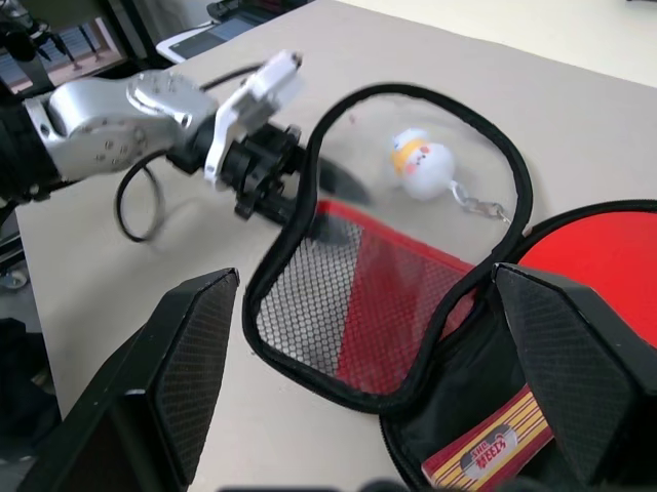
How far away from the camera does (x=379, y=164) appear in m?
0.374

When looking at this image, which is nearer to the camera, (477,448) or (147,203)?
(477,448)

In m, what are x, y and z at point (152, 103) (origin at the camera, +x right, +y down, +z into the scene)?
(-0.128, -0.108, 0.300)

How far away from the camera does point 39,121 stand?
0.870ft

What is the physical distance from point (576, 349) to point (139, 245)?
36.6 cm

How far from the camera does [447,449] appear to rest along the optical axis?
0.211 m

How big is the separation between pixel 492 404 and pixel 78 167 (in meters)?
0.313

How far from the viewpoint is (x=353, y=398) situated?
0.784 ft

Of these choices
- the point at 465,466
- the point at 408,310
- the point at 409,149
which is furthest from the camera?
the point at 409,149

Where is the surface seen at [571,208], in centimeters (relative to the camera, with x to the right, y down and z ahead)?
(19.2, -3.0, 31.3)

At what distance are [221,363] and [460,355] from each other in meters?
0.193

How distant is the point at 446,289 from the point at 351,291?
0.064 metres

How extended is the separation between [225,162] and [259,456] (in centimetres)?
20.7

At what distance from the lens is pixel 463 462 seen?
206 mm

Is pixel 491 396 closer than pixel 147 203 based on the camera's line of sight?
Yes

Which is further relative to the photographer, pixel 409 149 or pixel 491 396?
pixel 409 149

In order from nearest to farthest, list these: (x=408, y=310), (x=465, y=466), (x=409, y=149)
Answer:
(x=465, y=466)
(x=408, y=310)
(x=409, y=149)

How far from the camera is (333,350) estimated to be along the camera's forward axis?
262 mm

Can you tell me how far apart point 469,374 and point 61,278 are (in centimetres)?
34.9

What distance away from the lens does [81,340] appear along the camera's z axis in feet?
1.042

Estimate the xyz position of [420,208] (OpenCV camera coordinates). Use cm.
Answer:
(7.9, -3.2, 33.6)

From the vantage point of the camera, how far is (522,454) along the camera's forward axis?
20.3 cm

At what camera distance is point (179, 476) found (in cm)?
6.8
